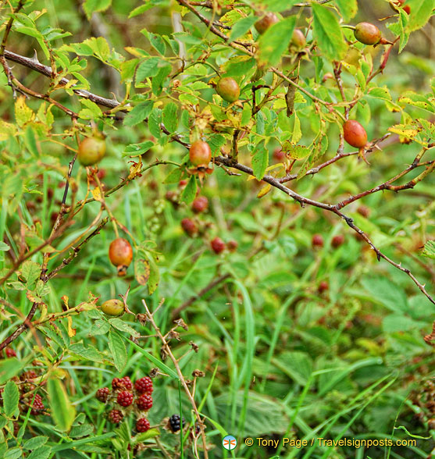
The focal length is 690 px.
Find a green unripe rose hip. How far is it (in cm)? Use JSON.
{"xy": [91, 151], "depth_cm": 39.7}
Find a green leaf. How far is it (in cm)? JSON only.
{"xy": [328, 33], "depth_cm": 39.9}
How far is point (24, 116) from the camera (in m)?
0.43
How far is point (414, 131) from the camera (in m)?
0.51
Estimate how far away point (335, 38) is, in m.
0.40
